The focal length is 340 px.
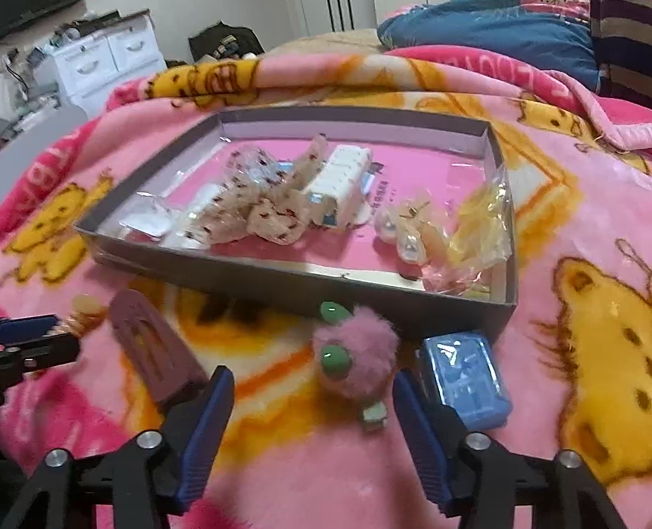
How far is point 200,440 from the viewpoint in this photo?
0.247ft

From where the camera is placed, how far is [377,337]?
13.3cm

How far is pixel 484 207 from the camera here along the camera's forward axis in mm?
182

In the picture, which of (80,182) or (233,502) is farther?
(80,182)

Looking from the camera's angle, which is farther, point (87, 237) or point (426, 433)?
point (87, 237)

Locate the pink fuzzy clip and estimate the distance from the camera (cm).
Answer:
(354,363), 12.7 cm

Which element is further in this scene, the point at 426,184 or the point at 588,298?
the point at 426,184

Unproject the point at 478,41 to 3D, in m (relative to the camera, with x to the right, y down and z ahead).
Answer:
(0.272, -0.403, 0.457)

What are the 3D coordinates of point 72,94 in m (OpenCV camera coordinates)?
(-0.979, -0.703, 0.912)

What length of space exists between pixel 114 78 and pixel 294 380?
1550 millimetres

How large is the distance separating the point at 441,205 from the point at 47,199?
1.685 feet

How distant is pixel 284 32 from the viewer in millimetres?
2671

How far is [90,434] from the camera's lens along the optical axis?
0.137 metres

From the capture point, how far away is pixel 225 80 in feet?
1.479

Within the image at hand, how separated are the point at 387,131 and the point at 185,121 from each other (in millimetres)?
329

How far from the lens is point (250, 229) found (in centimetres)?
19.4

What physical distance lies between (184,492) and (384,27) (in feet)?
3.295

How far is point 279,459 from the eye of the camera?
12.7 centimetres
